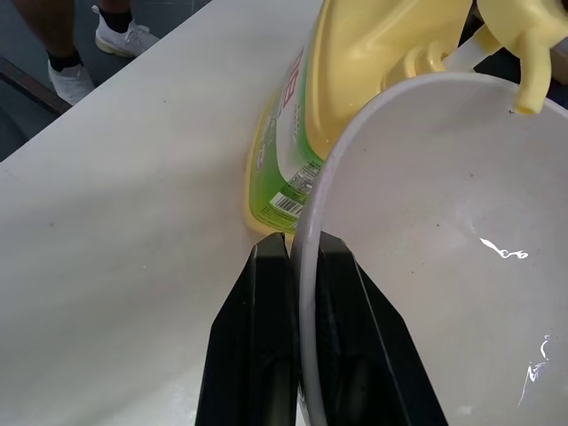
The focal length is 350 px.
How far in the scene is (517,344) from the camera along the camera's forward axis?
13.8 centimetres

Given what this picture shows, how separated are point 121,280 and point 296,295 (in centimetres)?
21.3

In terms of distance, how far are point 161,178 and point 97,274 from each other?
3.42 inches

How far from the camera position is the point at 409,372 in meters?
0.058

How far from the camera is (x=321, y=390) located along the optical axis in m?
0.065

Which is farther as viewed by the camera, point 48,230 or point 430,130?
point 48,230

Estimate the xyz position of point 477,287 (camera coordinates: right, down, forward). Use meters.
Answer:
(0.081, 0.031, 0.142)

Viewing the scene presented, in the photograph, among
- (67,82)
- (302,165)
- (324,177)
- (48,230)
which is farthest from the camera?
(67,82)

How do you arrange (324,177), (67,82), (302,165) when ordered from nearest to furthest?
(324,177)
(302,165)
(67,82)

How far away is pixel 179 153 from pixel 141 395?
0.182 meters

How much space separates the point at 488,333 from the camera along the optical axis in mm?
139

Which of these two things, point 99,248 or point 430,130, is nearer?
point 430,130

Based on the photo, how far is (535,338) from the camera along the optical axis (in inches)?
5.44

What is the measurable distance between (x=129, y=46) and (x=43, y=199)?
89.4 cm

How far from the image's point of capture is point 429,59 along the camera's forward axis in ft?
0.427

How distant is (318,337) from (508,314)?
0.114 metres

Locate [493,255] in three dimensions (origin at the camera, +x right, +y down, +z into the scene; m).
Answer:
(0.090, 0.018, 0.145)

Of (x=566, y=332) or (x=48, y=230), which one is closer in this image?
(x=566, y=332)

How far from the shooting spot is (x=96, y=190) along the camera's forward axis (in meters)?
0.262

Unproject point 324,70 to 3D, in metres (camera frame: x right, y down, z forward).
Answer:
(0.020, -0.063, 0.155)

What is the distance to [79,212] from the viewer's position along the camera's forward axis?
0.253m

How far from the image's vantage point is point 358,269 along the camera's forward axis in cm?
7.4

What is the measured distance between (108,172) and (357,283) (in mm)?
252
